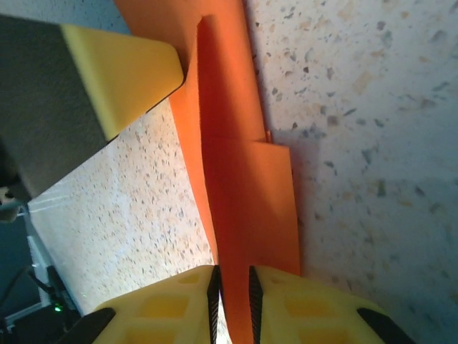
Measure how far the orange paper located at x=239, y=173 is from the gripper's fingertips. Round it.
0.04 m
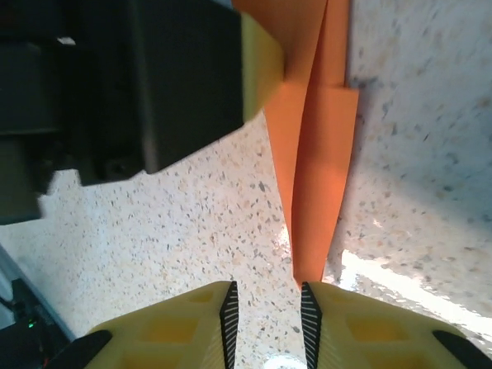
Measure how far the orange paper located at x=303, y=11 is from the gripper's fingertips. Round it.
0.11 m
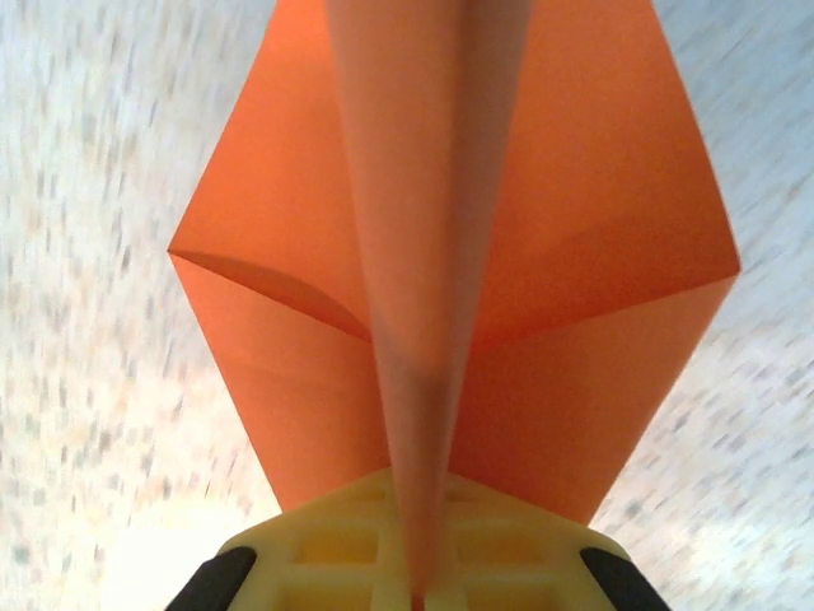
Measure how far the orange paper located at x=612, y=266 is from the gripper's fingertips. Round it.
0.05 m
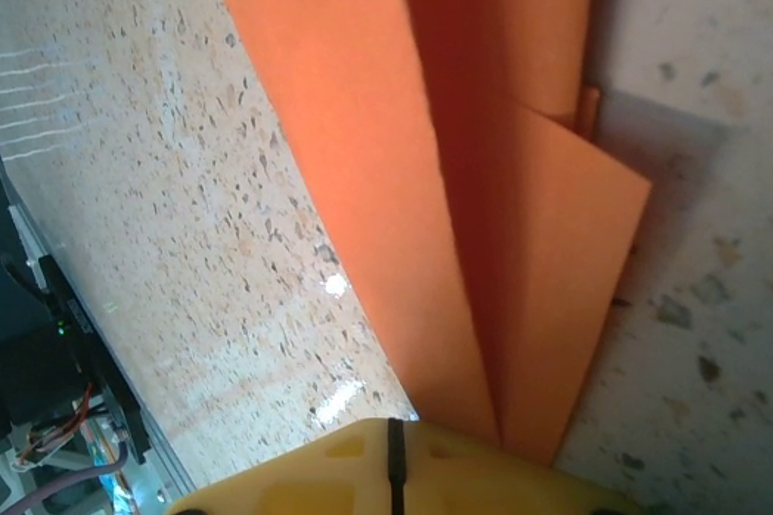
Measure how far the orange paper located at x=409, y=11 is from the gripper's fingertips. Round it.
0.07 m
